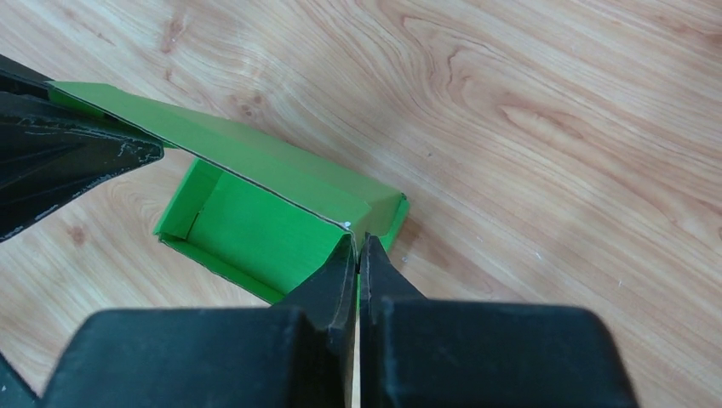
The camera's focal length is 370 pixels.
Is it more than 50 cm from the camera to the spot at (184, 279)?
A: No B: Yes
A

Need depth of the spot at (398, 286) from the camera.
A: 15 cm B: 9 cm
B

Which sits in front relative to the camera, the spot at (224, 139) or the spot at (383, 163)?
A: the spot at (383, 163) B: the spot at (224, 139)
B

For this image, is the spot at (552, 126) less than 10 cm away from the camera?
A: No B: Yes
A

